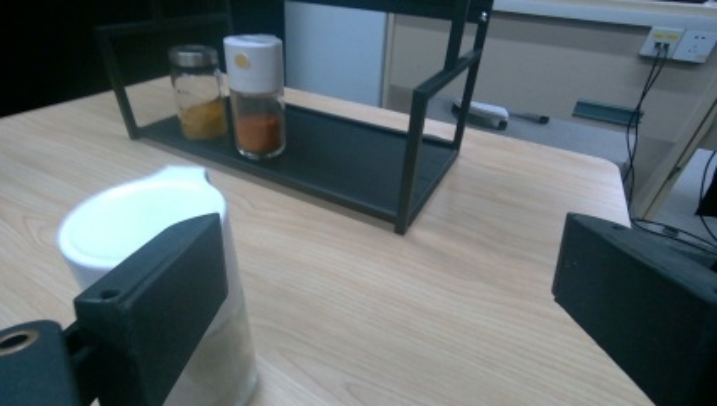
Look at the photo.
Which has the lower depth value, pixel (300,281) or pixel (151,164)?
pixel (300,281)
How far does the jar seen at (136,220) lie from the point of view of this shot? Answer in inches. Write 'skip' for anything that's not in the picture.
6.2
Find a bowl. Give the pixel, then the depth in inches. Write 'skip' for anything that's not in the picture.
skip
